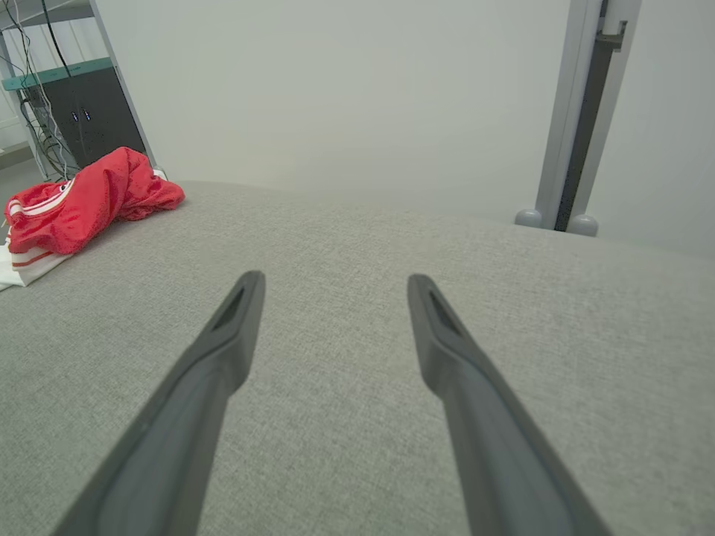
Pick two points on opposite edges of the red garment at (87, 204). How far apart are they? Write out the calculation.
Actual span ≈ 15.5 cm
Edge pixels: (9, 239), (154, 175)
Span in the image = sqrt((154 - 9)^2 + (239 - 175)^2) = 158 px
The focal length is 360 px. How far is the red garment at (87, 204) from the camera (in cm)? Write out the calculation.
Distance = focal length * actual span / span in the image = 360 * 15.5 / 158 = 35.3 cm
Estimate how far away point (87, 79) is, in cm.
165.8
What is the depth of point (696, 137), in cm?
43.5
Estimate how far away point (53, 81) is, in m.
1.579
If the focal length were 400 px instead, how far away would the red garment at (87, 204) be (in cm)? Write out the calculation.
Distance = focal length * actual span / span in the image = 400 * 15.5 / 158 = 39.2 cm
